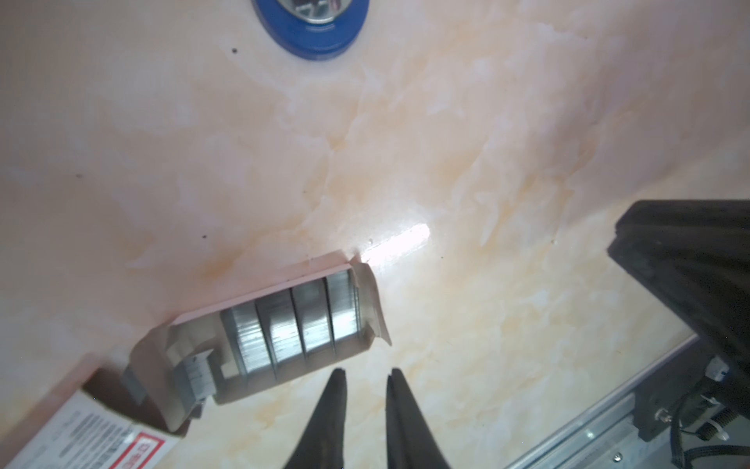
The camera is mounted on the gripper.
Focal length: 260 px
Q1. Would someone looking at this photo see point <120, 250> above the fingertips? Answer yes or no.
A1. Yes.

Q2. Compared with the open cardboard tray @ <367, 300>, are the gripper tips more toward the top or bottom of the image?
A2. The gripper tips are closer to the bottom edge than the open cardboard tray @ <367, 300>.

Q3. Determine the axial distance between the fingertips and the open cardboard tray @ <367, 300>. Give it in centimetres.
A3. The open cardboard tray @ <367, 300>: 3.4 centimetres.

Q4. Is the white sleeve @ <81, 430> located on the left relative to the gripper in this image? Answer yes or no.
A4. Yes.

